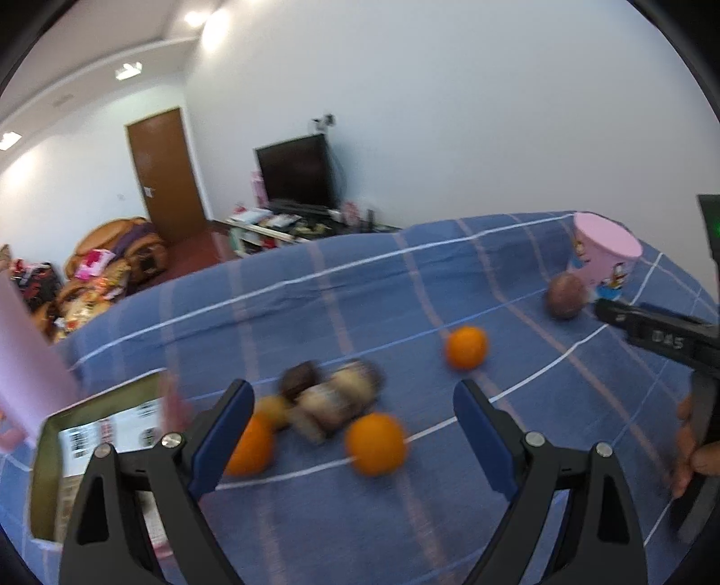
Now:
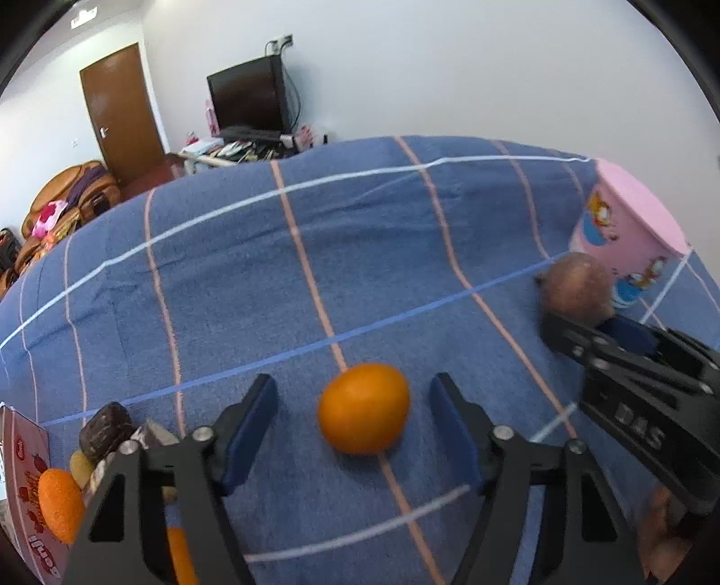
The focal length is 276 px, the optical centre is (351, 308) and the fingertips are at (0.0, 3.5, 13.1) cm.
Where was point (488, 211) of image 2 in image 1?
[511, 259]
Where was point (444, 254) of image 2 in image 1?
[487, 286]
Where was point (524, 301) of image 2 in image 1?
[538, 306]
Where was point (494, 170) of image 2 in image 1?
[513, 234]
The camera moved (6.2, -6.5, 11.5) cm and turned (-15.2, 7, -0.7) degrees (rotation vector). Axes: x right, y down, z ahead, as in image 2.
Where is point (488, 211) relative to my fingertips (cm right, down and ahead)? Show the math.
Same point in image 1: (511, 259)
Lens distortion: too large to triangulate
Depth ≈ 16.8 cm
Right of the camera ≈ 9.6 cm
Down from the camera ≈ -6.8 cm
From the fingertips = (right, down, depth) − fingertips = (9.6, -6.8, 16.8) − (0.0, 3.5, 13.1) = (9.6, -10.3, 3.7) cm
Would the fingertips close on that exact spot? no
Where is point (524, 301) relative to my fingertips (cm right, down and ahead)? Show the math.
Same point in image 1: (538, 306)
Lens distortion: noticeable, but triangulation still works here
With the camera's turn undone = (538, 306) rotated by (15.2, -7, 0.7) degrees = (498, 236)
Shift in y = 236 − 301 = -65 px
Pixels from centre = 236 − 308 = -72 px
Depth = (focal length × move down − pixels from centre × move ahead) ÷ shift = (276 × (-6.5) − (-72) × 11.5) ÷ (-65) = (-1794 − (-828)) ÷ (-65) = -966 ÷ (-65) = 14.9 cm
Right of the camera ≈ 10.8 cm
Down from the camera ≈ -0.4 cm
From the fingertips = (right, down, depth) − fingertips = (10.8, -0.4, 14.9) − (0.0, 3.5, 13.1) = (10.8, -3.9, 1.8) cm
Would the fingertips close on that exact spot? no
